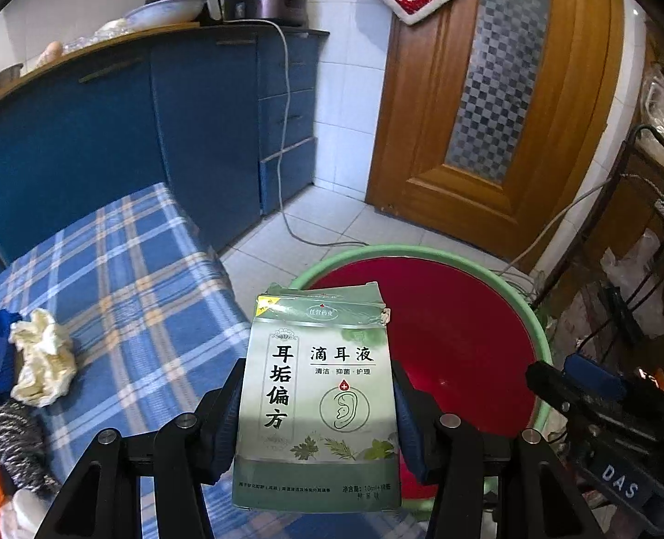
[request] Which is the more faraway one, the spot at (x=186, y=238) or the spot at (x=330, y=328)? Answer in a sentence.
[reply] In terms of distance to the camera, between the spot at (x=186, y=238) and the spot at (x=330, y=328) the larger belongs to the spot at (x=186, y=238).
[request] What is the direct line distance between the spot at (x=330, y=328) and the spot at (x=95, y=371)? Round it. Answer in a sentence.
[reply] As the crow flies, the spot at (x=330, y=328) to the spot at (x=95, y=371) is 17 cm.
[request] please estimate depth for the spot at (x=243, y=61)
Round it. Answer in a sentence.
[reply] Along the camera's viewing axis, the spot at (x=243, y=61) is 66 cm out.
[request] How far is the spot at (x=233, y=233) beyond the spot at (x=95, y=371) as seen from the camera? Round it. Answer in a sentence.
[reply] Along the optical axis, the spot at (x=233, y=233) lies beyond the spot at (x=95, y=371) by 88 cm.
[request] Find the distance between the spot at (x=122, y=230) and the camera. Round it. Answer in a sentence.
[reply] The distance between the lens and the spot at (x=122, y=230) is 24 cm.
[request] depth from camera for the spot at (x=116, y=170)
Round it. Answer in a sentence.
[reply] The camera is separated from the spot at (x=116, y=170) by 48 cm.
